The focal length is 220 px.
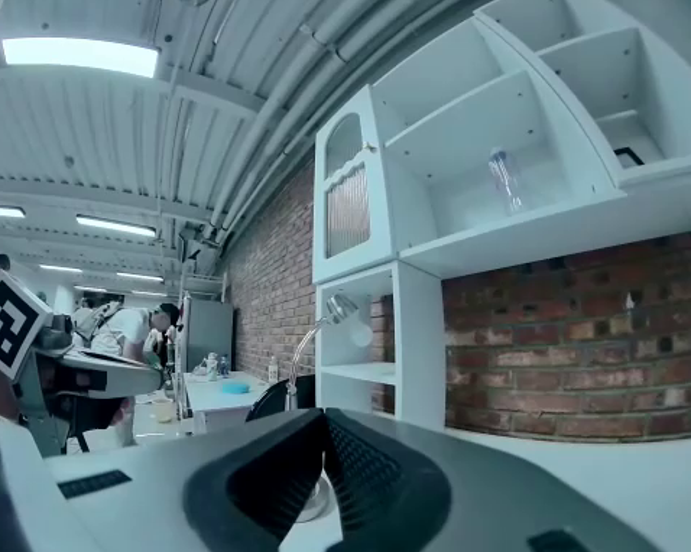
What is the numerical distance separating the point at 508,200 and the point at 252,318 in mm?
2006

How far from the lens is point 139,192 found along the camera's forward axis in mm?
2143

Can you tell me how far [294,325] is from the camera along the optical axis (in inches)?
51.43

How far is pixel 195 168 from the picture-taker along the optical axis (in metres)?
2.03

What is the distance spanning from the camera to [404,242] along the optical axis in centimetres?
48.7

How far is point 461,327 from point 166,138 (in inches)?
106.82

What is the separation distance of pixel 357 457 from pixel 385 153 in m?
0.62

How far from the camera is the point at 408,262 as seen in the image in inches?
18.75

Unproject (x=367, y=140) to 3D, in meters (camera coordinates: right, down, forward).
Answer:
(0.066, -0.379, 0.573)

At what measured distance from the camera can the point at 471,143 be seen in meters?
0.50

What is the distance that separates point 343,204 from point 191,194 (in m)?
2.81

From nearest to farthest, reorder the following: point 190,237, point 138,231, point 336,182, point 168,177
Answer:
1. point 336,182
2. point 168,177
3. point 138,231
4. point 190,237

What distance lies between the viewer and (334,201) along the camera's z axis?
0.66m

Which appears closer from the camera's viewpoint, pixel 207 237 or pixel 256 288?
pixel 256 288

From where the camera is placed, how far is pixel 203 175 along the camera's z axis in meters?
2.16

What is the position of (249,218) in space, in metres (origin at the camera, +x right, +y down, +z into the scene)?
(-1.128, -0.700, 2.444)

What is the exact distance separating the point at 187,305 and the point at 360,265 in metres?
2.22

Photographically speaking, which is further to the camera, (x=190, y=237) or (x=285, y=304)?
(x=190, y=237)

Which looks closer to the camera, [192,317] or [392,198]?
[392,198]

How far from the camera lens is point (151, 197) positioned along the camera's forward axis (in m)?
2.25

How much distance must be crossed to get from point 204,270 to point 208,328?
2.14 meters

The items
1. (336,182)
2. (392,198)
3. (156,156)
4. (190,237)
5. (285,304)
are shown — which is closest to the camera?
(392,198)

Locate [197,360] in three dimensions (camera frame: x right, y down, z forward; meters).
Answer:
(-1.512, 0.835, 1.829)
